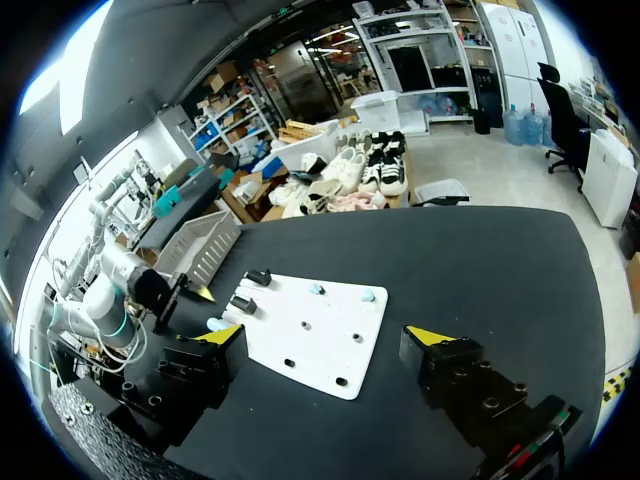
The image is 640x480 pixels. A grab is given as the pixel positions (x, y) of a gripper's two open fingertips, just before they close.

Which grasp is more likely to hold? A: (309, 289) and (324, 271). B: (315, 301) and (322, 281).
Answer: B

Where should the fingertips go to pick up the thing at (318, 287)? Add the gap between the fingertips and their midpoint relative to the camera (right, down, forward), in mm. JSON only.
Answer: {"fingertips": [[305, 291], [332, 291]], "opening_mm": 47, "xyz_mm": [-9, 62, 321]}

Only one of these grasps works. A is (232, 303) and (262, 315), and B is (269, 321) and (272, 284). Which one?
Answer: A

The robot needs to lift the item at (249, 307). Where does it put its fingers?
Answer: [[244, 326], [250, 291]]

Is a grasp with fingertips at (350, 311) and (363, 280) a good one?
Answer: No

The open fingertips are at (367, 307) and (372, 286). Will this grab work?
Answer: Yes

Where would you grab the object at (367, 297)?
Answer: [[357, 288], [380, 304]]

